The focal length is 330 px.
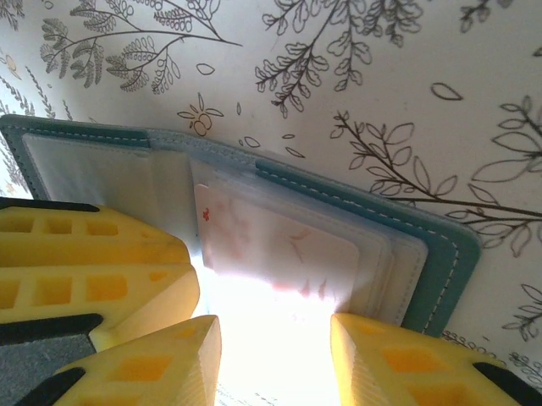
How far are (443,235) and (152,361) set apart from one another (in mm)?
69

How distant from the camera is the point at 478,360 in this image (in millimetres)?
63

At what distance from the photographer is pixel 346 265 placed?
0.288 feet

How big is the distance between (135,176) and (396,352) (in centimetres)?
10.1

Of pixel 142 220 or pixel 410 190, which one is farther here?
pixel 142 220

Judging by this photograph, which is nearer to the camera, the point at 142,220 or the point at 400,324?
the point at 400,324

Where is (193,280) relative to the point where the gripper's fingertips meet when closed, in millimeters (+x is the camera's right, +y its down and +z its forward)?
(-27, -11, 12)

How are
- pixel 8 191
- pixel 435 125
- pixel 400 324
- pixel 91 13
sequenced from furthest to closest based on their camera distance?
pixel 8 191, pixel 91 13, pixel 400 324, pixel 435 125

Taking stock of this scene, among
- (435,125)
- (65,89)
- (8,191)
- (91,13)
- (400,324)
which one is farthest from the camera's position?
(8,191)

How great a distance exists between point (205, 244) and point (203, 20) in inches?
2.84

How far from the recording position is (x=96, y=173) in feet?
0.419

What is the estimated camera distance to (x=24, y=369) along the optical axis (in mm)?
68

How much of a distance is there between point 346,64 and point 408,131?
0.062 ft

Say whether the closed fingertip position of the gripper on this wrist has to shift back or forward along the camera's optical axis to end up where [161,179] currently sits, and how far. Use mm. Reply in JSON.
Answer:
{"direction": "forward", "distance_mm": 24}

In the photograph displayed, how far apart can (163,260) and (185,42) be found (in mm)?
69

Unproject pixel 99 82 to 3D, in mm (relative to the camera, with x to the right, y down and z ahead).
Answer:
(-66, -45, 123)

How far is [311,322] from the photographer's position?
0.108 m

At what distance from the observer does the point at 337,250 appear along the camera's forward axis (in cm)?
8.7

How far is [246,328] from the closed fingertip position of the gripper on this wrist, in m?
0.047

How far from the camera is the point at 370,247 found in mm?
82

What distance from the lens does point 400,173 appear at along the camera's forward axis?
72mm

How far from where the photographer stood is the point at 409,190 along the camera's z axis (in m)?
0.073

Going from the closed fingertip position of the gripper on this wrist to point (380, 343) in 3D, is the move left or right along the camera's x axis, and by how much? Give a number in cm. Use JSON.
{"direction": "right", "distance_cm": 2.2}

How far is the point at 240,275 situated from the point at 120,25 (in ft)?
0.296

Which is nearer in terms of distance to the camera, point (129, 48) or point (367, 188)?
point (367, 188)

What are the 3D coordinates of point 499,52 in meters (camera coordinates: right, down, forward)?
(0.037, -0.025, 0.053)

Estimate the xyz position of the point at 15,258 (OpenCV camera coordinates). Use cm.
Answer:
(-7.4, 1.6, 9.3)
